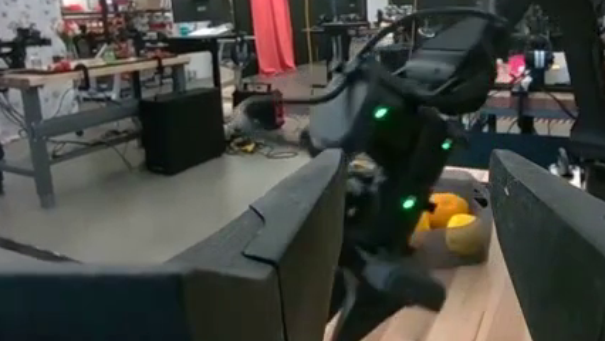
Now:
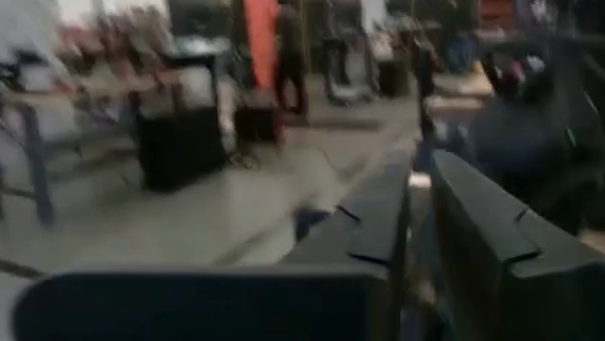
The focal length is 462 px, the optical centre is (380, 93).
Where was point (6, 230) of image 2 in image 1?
[7, 208]
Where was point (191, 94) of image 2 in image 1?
[192, 76]
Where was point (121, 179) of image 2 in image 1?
[122, 160]
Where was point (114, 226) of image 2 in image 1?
[113, 206]
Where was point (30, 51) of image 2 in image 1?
[30, 29]
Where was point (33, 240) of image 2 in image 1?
[33, 218]
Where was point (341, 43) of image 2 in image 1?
[344, 29]
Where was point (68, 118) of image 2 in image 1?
[69, 97]
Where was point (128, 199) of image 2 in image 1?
[129, 180]
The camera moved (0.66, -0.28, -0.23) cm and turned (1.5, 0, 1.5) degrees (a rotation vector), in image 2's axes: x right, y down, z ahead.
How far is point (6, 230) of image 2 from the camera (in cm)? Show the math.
Match in image 1: (7, 208)
Lens distortion: too large to triangulate
Depth ≈ 294.0 cm
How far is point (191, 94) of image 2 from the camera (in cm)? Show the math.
Match in image 1: (192, 76)
Lens distortion: small
Corrected for the turn = (192, 76) rotated by (-1.5, 0, -1.5) degrees = (192, 93)
Parallax in x = 192 - 191 = 1 px, too small to triangulate
Depth ≈ 399.6 cm
